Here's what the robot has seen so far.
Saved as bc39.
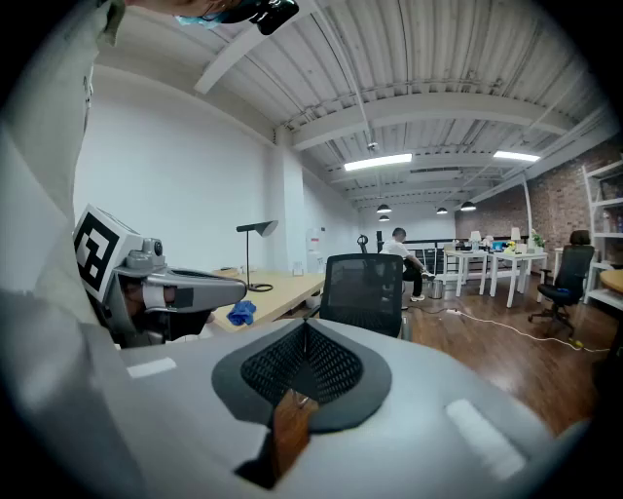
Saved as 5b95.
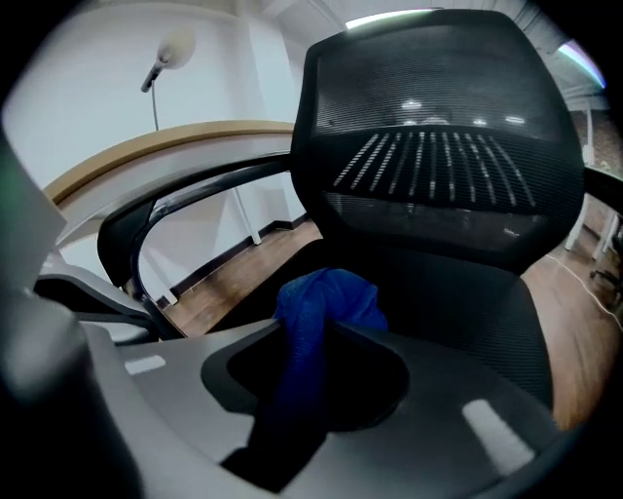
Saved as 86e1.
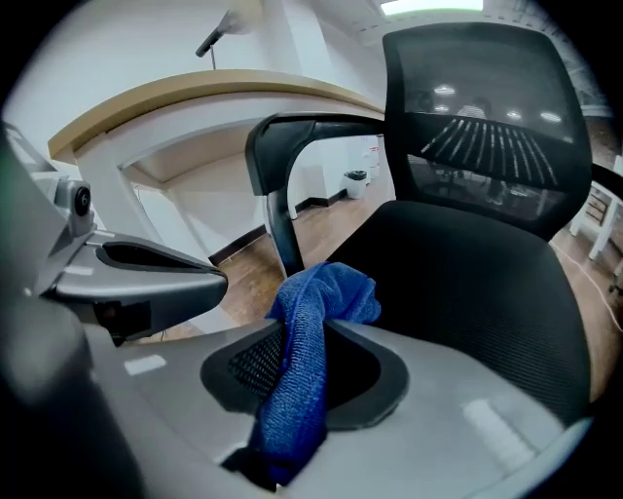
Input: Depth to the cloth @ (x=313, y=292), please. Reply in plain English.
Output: The cloth @ (x=313, y=292) lies at roughly 0.11 metres from the camera.
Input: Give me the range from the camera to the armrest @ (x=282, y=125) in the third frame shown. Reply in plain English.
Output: The image puts the armrest @ (x=282, y=125) in the third frame shown at a depth of 0.12 metres.
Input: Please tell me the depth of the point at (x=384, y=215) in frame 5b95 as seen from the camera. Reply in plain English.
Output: The image puts the point at (x=384, y=215) in frame 5b95 at a depth of 0.25 metres.
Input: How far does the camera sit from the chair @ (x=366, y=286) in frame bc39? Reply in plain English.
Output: The chair @ (x=366, y=286) in frame bc39 is at a depth of 0.81 metres.
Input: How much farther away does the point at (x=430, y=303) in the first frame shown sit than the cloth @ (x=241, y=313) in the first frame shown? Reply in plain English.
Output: The point at (x=430, y=303) in the first frame shown is more remote from the camera than the cloth @ (x=241, y=313) in the first frame shown by 1.33 metres.
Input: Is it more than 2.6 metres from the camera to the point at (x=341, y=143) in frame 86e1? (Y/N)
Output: N.
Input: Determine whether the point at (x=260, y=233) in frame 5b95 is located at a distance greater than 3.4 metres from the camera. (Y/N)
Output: N.
